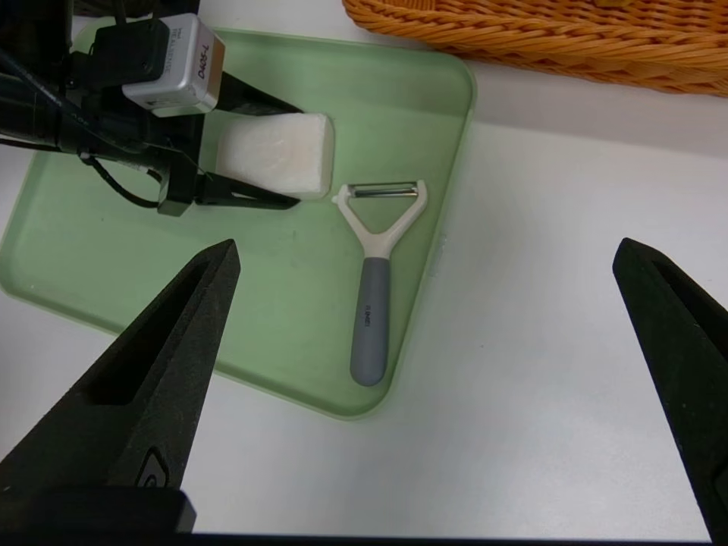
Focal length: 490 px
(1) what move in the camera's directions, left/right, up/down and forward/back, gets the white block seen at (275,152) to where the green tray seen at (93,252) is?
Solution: 17 centimeters left, 7 centimeters down, 6 centimeters forward
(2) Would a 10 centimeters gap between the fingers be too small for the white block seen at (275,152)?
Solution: no
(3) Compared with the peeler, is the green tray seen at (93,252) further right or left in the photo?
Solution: left
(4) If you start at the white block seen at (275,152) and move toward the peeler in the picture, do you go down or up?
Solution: down
